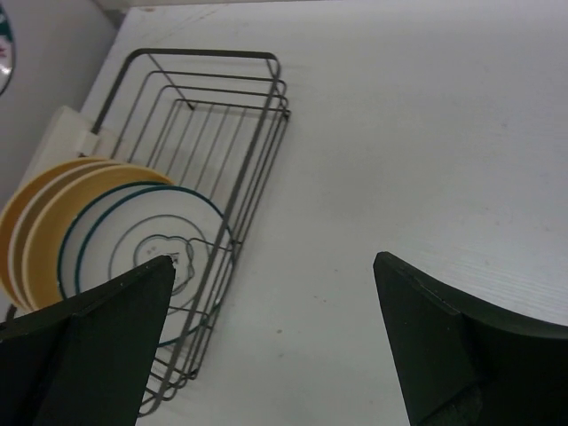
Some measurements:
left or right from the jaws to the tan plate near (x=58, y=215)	left
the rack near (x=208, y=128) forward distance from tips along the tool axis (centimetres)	37
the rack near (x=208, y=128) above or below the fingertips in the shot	above
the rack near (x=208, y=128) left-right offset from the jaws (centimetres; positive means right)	-11
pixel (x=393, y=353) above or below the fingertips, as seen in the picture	below
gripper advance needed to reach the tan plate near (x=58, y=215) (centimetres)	13
